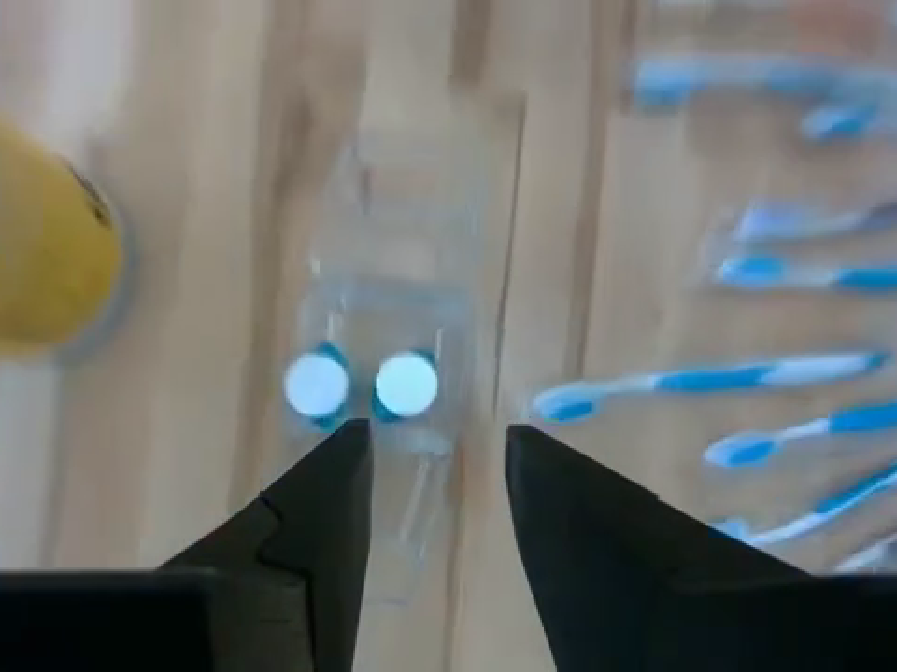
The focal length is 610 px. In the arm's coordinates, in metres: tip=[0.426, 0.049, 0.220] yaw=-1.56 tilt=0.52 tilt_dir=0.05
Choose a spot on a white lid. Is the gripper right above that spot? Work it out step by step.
White lid: pixel (406, 381)
Spot straight below the gripper: (415, 441)
Error right in the picture ≈ -0.005 m
Error up in the picture ≈ 0.022 m
Picture right, in the arm's axes = (cos(yaw), sin(yaw)) = (cos(-1.56), sin(-1.56)) = (0.011, -1.000)
Picture up, in the arm's axes = (-sin(yaw), cos(yaw)) = (1.000, 0.011)
Move = error right * picture right + error up * picture up = -0.005 * (0.011, -1.000) + 0.022 * (1.000, 0.011) = (0.022, 0.005) m
Goal = tip + move = (0.426, 0.049) + (0.022, 0.005) = (0.448, 0.054) m
Distance to move = sqrt(0.022^2 + 0.005^2) = 0.023 m
Lined up (within 0.02 m)? 0.023 >= 0.02, so no
